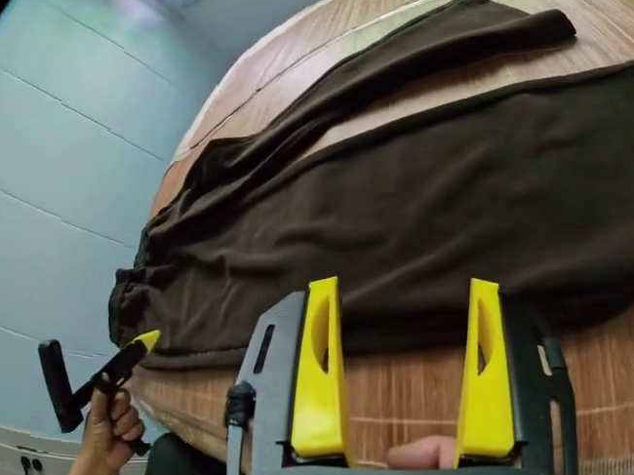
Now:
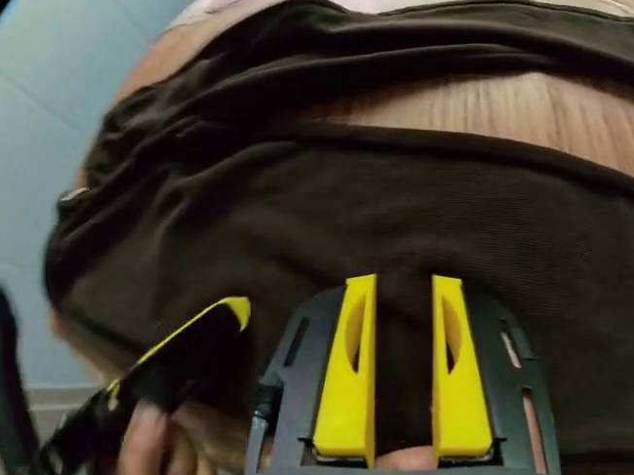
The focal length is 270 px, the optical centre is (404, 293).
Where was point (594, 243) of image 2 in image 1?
[339, 243]
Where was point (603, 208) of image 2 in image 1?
[352, 210]
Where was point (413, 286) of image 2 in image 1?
[248, 309]
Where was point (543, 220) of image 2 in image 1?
[306, 243]
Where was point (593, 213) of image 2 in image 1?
[343, 219]
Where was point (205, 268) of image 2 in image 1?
[186, 323]
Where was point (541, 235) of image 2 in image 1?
[304, 254]
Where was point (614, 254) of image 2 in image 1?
[357, 243]
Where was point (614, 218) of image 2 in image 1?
[362, 214]
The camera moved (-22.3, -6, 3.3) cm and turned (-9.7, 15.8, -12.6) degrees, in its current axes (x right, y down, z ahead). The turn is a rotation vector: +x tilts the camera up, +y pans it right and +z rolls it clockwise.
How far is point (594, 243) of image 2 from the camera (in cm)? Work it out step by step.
Match in image 1: (339, 243)
Lens distortion: too large to triangulate
Estimated depth ~ 15.4 cm
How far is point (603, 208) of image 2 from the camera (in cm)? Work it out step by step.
Match in image 1: (352, 210)
Lens distortion: too large to triangulate
Estimated depth ~ 15.7 cm
